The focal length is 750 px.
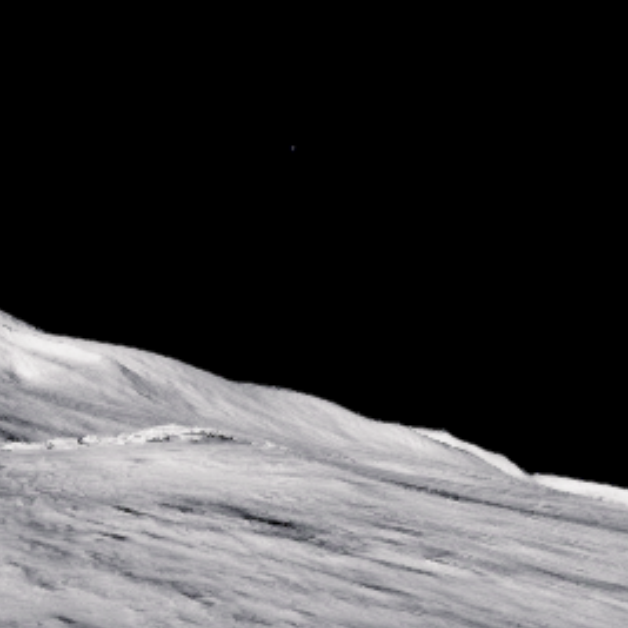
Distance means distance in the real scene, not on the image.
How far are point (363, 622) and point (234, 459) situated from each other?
57.2ft

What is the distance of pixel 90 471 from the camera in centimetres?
2529

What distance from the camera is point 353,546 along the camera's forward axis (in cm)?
1829

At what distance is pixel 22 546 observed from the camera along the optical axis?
1348 centimetres

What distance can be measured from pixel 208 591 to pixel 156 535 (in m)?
4.83

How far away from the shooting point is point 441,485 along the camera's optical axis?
40959 millimetres

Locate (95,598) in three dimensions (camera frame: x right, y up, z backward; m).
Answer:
(-3.22, -4.19, -10.52)

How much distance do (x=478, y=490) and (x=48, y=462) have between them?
24.1m

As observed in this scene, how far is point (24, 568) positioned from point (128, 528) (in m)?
5.03

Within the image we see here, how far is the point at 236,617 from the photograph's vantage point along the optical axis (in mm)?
10610

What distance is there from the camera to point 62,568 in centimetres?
1218

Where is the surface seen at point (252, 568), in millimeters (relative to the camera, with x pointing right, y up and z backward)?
(-1253, -4938, -14250)

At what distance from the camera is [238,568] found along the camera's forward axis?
14109 millimetres

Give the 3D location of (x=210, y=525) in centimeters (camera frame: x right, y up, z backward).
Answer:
(-265, -532, -1826)

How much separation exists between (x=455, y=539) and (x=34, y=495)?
11.6m

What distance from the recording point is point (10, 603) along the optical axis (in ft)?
32.0

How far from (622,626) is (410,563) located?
14.8 feet

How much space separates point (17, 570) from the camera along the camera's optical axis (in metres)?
11.6
